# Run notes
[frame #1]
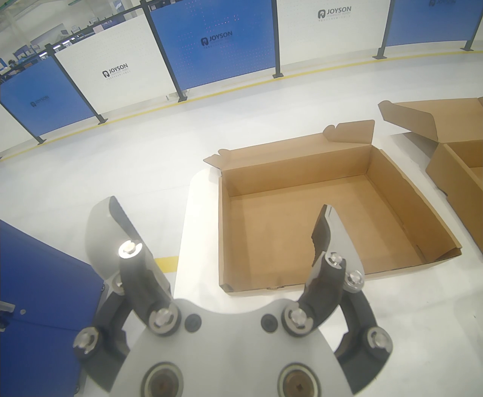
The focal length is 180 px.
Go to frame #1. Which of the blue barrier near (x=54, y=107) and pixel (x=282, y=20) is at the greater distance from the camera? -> the blue barrier near (x=54, y=107)
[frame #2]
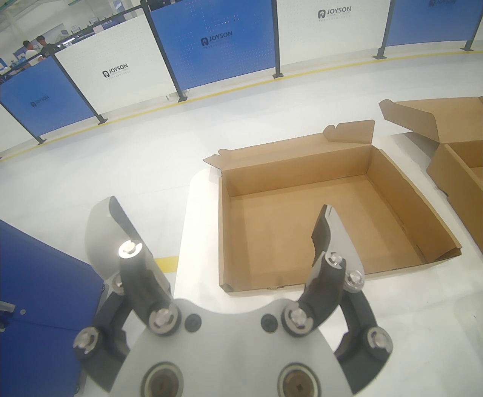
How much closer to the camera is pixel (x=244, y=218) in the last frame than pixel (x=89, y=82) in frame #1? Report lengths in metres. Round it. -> 2.1 m
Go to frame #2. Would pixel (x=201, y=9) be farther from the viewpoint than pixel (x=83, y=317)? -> yes
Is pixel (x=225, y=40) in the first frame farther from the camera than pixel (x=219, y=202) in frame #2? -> yes
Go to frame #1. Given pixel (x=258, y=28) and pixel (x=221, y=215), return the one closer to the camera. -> pixel (x=221, y=215)
